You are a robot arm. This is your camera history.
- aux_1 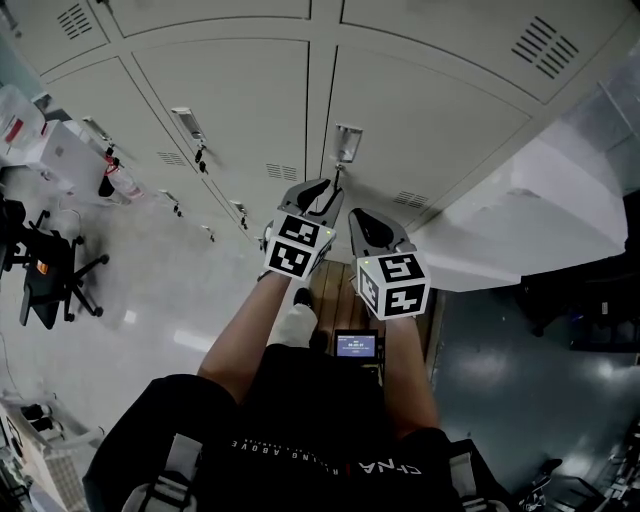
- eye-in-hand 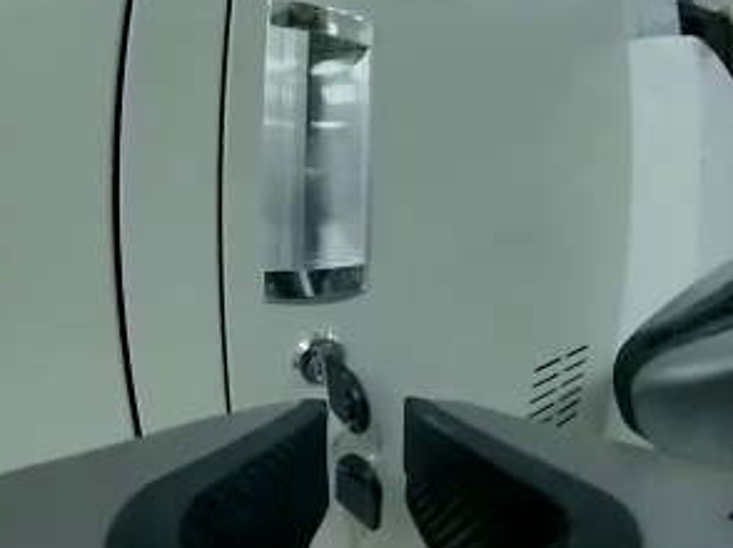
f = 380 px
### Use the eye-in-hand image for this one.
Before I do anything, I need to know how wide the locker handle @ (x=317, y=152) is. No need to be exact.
4 cm

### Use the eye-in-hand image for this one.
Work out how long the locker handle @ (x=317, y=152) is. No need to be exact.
11 cm

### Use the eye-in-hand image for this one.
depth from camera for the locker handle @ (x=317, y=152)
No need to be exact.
13 cm

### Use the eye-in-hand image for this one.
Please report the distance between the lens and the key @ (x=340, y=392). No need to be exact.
13 cm

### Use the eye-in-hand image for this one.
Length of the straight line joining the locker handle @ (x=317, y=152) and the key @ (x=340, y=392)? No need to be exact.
9 cm

